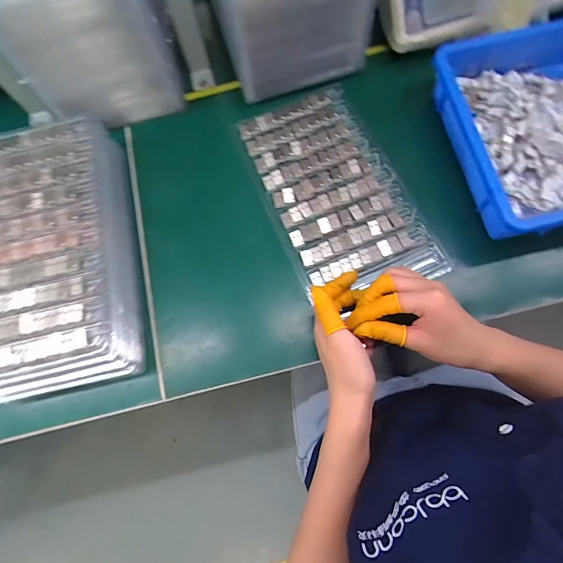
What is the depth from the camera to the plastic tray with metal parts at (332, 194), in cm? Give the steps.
Edges: (302, 99), (376, 278)
True span across the line of sight ~ 24.0 cm
Span in pixels = sqrt((376 - 302)**2 + (278 - 99)**2) = 194 px
Focal length ~ 360 px
Depth = focal length * true span / span in pixels = 360 * 24.0 / 194 = 44.5 cm
